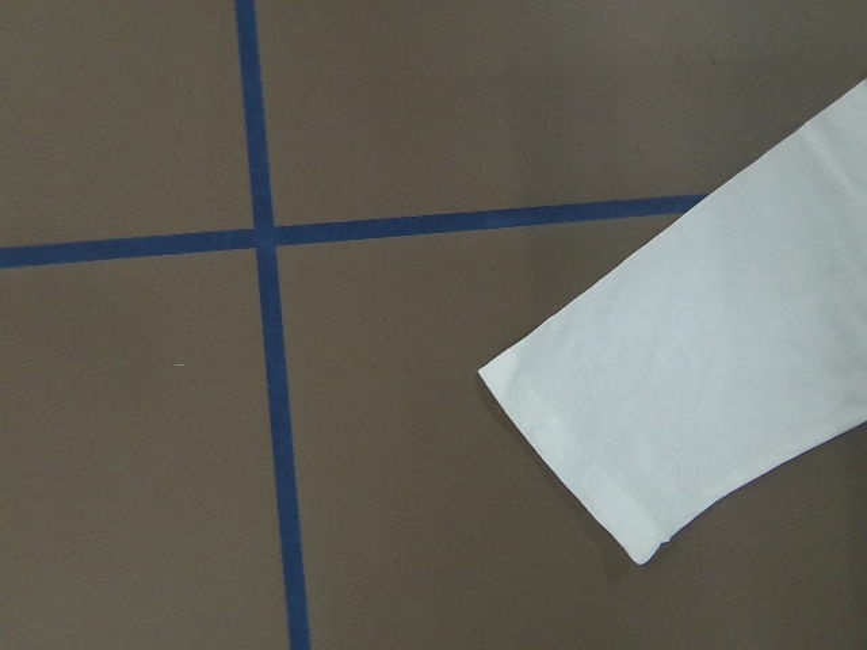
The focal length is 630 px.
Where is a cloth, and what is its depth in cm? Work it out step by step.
Position in the image: (709, 362)
Endpoints: (670, 226), (830, 438)
Span in pixels = √((830 - 670)² + (438 - 226)²) = 266 px
True span ≈ 14.8 cm
Distance = focal length · true span / span in pixels = 630 · 14.8 / 266 = 35.1 cm
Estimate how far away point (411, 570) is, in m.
0.32
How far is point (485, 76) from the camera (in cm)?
33.6
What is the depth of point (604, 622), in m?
0.33
